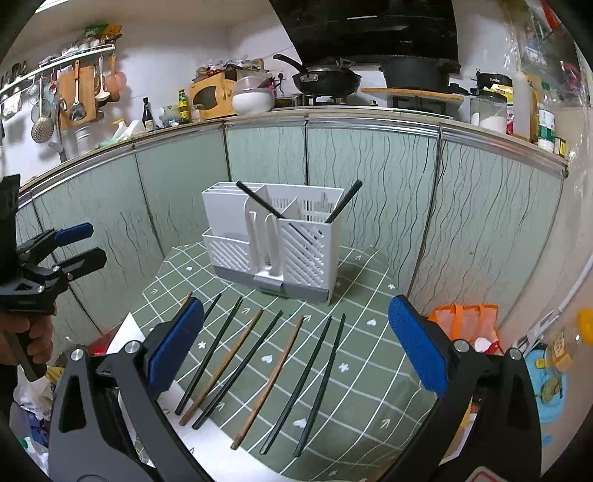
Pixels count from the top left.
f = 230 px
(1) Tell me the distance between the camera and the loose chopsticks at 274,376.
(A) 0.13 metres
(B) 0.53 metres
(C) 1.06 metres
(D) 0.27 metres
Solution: (D)
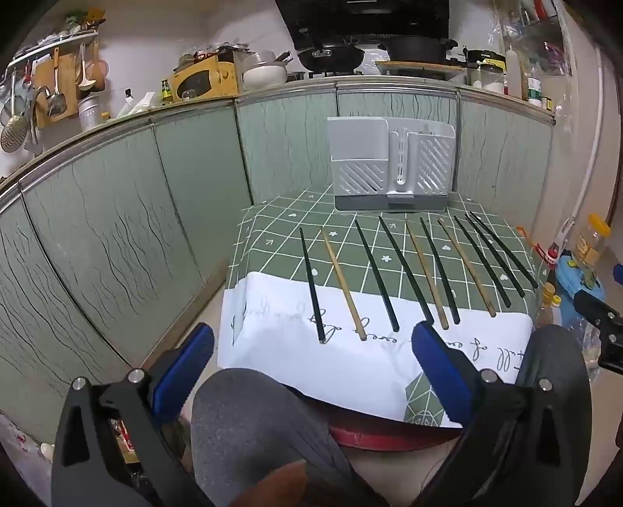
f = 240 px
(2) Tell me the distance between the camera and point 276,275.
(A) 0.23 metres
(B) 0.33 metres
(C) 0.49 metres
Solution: (B)
